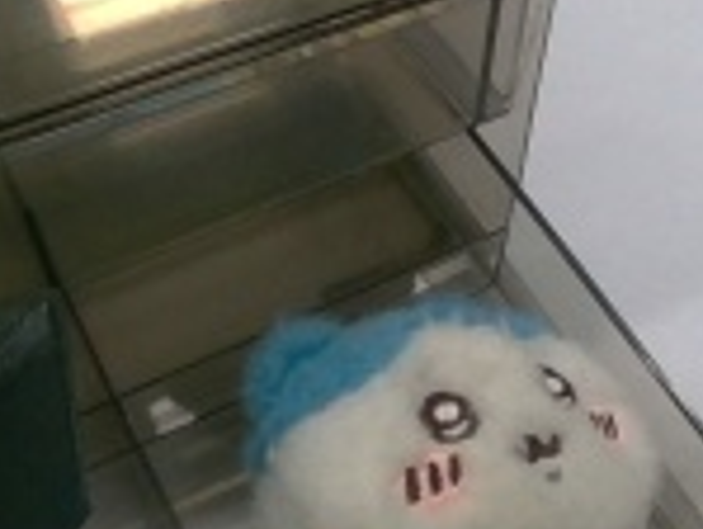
**Say the depth of pixel (139, 394).
A) 17.9cm B) 28.0cm**
A)

**By how much does the camera's distance to pixel (153, 384) exceed its distance to pixel (389, 384)?
A) 8.0cm B) 4.3cm C) 2.3cm**
B)

**Judging from the image, how far is pixel (370, 49) from pixel (389, 384)?
A) 9.8cm B) 4.8cm C) 1.1cm D) 2.3cm**
B)

**Q: distance between pixel (379, 507) and pixel (398, 328)?
A) 5.2cm B) 2.9cm**
B)

**Distance of pixel (398, 328) from camera < 25cm?
A) Yes B) No**
A)

**Would you say pixel (379, 507) or pixel (370, 49) is farther from the camera?
A) pixel (370, 49) B) pixel (379, 507)**
A)

